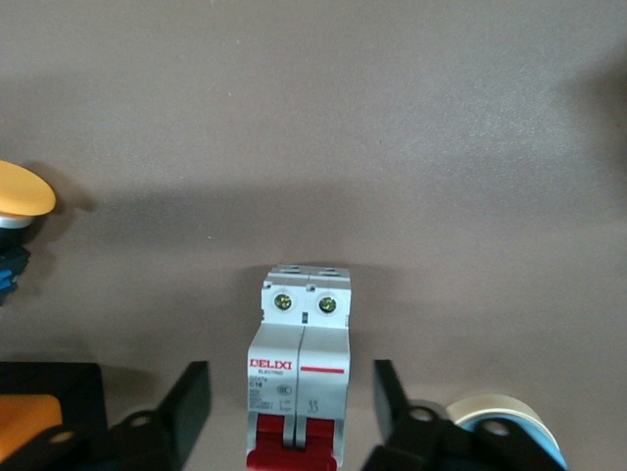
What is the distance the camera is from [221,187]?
18.8 cm

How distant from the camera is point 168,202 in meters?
0.19

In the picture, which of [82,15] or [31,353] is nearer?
[82,15]

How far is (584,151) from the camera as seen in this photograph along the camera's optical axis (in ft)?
0.57

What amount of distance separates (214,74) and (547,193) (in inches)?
6.61

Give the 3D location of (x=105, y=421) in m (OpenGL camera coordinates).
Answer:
(-0.120, -0.105, -0.213)

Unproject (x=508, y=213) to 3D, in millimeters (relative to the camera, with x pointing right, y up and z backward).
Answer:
(93, 11, -181)

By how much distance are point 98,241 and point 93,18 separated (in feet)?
0.36

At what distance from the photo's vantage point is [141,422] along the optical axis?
0.356ft

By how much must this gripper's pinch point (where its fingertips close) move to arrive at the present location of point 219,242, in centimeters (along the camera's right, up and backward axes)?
(-3.8, 5.7, -2.9)

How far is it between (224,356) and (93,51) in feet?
0.55

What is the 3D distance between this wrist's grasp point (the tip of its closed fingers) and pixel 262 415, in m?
0.03

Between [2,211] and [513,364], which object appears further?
[513,364]

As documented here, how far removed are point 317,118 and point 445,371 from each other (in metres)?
0.14

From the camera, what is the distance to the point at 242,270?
0.640ft

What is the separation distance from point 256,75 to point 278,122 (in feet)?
0.08

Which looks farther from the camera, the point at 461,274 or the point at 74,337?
the point at 74,337

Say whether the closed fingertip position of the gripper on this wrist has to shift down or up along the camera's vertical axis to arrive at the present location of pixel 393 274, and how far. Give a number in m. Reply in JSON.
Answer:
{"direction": "up", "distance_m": 0.041}

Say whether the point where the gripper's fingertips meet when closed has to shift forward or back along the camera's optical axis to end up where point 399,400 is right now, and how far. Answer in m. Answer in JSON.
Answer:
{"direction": "back", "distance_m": 0.043}

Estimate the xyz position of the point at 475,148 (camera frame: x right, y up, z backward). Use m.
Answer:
(0.075, 0.041, -0.177)

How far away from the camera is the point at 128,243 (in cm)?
19.7

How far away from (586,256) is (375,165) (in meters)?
0.11

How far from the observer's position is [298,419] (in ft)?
0.44

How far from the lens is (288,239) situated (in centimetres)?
19.1

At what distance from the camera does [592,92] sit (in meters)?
0.17
